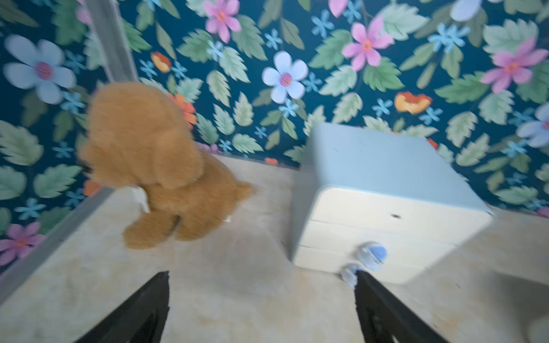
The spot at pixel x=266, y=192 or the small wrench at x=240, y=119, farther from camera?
no small wrench in this image
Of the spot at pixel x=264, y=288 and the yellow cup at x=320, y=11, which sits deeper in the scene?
not in this picture
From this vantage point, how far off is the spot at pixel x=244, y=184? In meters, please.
0.342m
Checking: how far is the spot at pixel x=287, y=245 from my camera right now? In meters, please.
0.316m
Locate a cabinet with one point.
x=385, y=178
